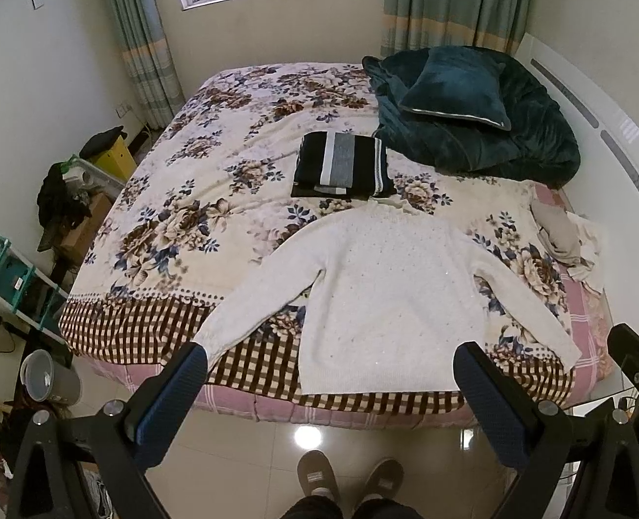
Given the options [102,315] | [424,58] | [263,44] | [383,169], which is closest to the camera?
[102,315]

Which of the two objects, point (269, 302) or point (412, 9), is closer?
point (269, 302)

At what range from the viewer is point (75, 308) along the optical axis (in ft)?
2.264

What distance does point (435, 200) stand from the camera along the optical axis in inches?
33.58

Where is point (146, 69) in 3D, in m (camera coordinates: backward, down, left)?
(-1.476, -1.265, 1.177)

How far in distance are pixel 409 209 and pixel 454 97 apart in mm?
418

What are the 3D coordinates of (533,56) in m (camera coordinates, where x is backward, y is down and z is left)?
(-0.984, -1.054, -1.101)

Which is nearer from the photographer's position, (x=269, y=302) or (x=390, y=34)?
(x=269, y=302)

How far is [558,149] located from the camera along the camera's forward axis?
77.2 centimetres

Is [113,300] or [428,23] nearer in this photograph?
[113,300]

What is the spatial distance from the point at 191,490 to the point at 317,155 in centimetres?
122.6

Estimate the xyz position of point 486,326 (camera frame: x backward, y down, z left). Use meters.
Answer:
(-0.627, 0.163, -0.397)

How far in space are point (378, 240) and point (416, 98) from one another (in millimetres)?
528

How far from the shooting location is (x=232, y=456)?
2.771 ft

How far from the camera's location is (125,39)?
1.259 metres

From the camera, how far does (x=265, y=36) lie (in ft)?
4.747

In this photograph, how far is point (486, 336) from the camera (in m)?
0.615

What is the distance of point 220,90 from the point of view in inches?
51.86

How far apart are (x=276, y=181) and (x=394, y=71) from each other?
0.754m

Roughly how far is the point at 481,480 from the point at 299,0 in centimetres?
241.7

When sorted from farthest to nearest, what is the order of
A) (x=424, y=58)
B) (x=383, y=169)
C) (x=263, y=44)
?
(x=263, y=44) → (x=424, y=58) → (x=383, y=169)

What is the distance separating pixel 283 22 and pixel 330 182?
131.5 centimetres

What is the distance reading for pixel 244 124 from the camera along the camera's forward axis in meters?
1.100
